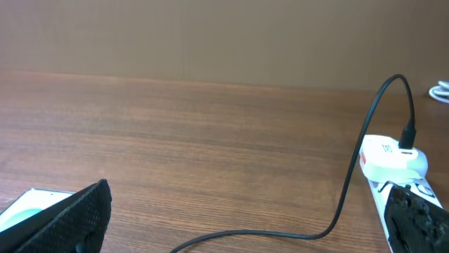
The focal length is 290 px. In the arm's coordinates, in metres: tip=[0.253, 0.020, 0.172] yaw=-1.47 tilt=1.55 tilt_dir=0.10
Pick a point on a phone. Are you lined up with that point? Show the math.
Phone: at (37, 199)
Where the gripper would land if it went straight down: below the image
Gap right in the image ≈ -0.240 m
Gap up in the image ≈ 0.169 m
Image right, in the arm's axes = (cos(yaw), sin(yaw)) = (cos(-1.47), sin(-1.47)) = (0.101, -0.995)
Image up, in the arm's axes = (-sin(yaw), cos(yaw)) = (0.995, 0.101)
Move = gap right × image right + gap up × image up = -0.240 × (0.101, -0.995) + 0.169 × (0.995, 0.101) = (0.144, 0.256) m
New position = tip + move = (0.253, 0.020) + (0.144, 0.256) = (0.397, 0.276) m
Distance to move = √(0.144² + 0.256²) = 0.294 m
Lined up (within 0.02 m)? 0.294 ≥ 0.02, so no
